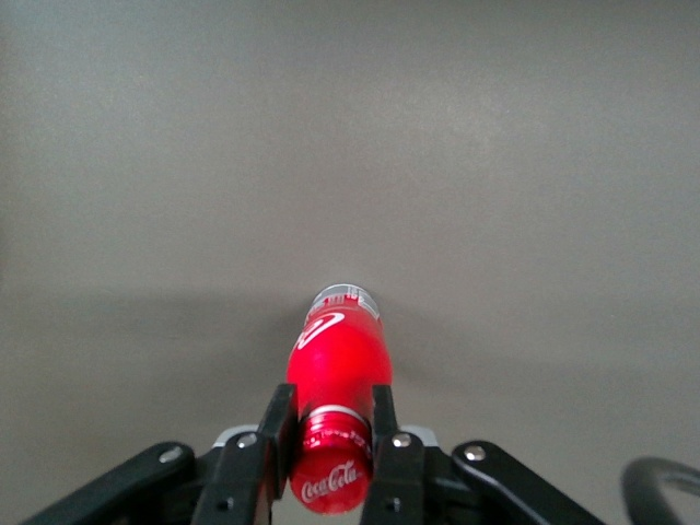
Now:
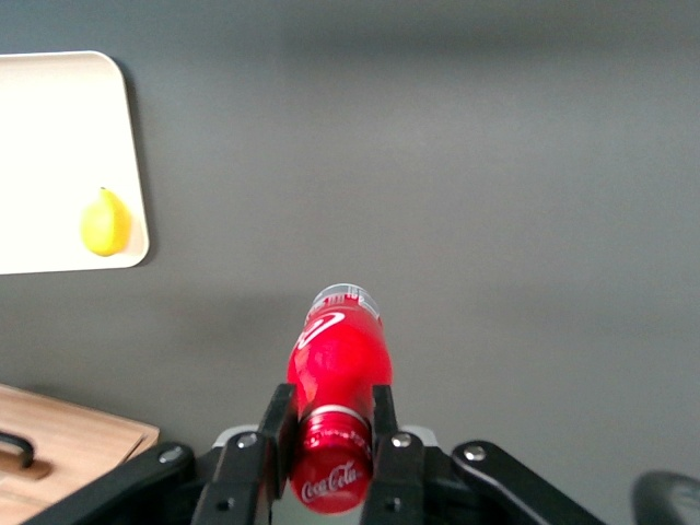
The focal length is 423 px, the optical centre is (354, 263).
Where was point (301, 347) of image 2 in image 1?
moved
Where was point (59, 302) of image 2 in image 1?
out of view
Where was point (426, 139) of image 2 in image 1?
[508, 111]
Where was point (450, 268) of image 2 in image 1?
[534, 347]
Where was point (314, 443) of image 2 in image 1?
moved
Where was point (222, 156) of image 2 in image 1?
[128, 116]
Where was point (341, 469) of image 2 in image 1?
moved
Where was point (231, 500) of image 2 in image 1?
on the gripper
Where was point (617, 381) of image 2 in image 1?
out of view
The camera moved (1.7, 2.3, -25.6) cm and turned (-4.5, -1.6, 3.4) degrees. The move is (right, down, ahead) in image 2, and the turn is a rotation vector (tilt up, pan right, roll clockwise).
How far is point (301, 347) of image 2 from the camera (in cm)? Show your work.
In image 1: it moved, so can't triangulate
Estimated depth: about 18.5 cm
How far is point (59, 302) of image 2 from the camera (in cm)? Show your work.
In image 1: out of view, so can't triangulate
Estimated depth: about 56.6 cm
